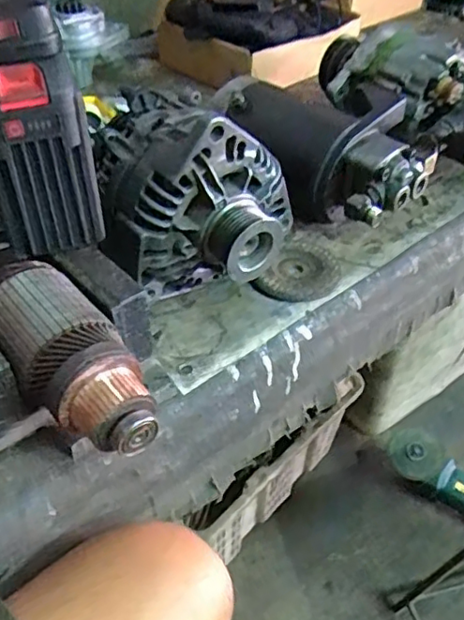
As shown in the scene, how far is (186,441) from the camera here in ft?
1.675

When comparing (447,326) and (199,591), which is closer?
(199,591)

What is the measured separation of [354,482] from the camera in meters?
1.065

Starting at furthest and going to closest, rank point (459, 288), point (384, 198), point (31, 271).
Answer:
point (459, 288), point (384, 198), point (31, 271)

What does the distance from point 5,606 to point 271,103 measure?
55.2 cm

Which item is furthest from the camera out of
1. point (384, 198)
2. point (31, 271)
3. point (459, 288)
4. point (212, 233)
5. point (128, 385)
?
point (459, 288)

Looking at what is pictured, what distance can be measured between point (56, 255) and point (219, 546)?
0.473 metres

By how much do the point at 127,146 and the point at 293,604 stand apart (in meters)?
0.730

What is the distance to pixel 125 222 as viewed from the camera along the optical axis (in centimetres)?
51.9

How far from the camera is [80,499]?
0.457m

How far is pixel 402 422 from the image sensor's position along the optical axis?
3.829 feet

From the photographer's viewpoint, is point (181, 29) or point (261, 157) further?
point (181, 29)

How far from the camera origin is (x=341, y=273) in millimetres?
615

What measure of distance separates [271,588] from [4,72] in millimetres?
821

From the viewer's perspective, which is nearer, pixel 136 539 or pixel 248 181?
pixel 136 539

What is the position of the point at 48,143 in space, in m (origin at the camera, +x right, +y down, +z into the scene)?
(-0.125, -0.112, 0.416)

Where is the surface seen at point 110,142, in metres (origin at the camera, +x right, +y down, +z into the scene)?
(-0.105, -0.144, 0.527)

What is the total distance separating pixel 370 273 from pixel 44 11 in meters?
0.385

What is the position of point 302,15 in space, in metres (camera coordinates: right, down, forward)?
(0.114, -0.473, 0.980)

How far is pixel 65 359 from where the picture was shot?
0.391 m

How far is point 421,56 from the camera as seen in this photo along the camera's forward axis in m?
0.709

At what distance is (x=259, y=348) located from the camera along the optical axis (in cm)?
54.7

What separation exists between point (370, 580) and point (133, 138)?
77.2 centimetres
